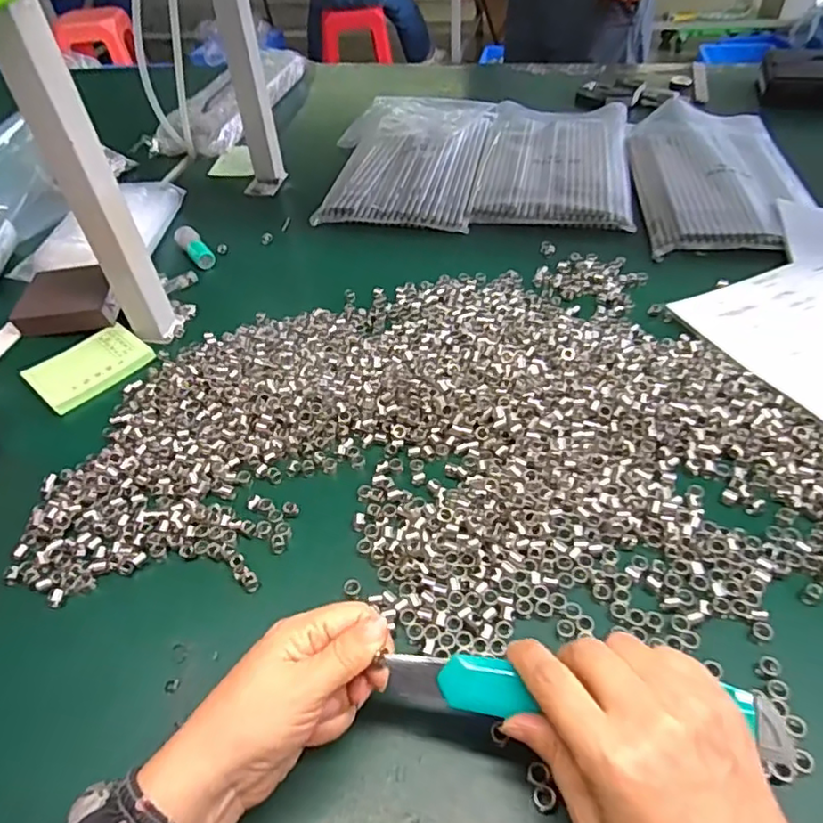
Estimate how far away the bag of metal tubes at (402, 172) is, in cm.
79.3
